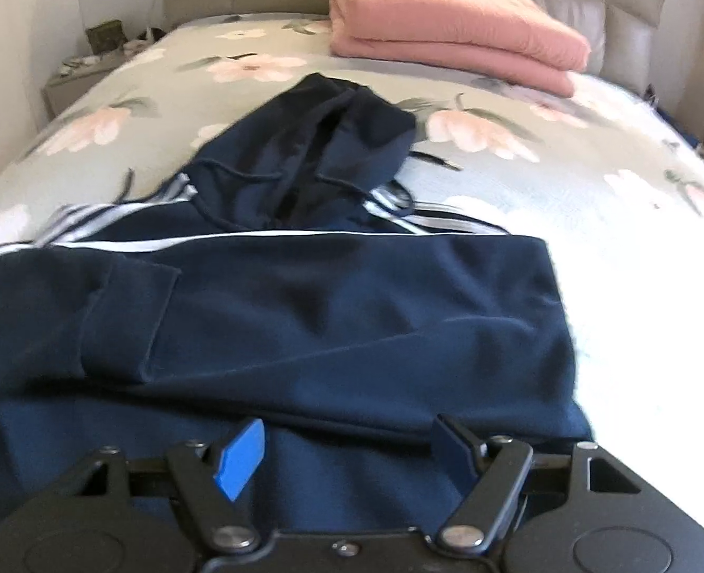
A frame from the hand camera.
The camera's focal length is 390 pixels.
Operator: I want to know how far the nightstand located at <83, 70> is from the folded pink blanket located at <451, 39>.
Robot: 51.7 inches
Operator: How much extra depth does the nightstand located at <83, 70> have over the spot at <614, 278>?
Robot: 28.1 inches
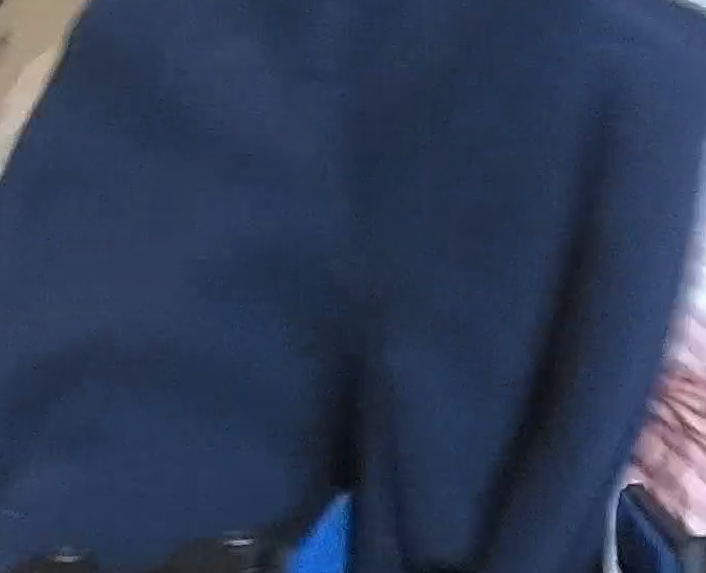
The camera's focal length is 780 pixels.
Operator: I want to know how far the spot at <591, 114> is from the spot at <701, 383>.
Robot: 3.1 inches
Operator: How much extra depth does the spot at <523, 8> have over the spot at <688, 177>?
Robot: 1.0 inches
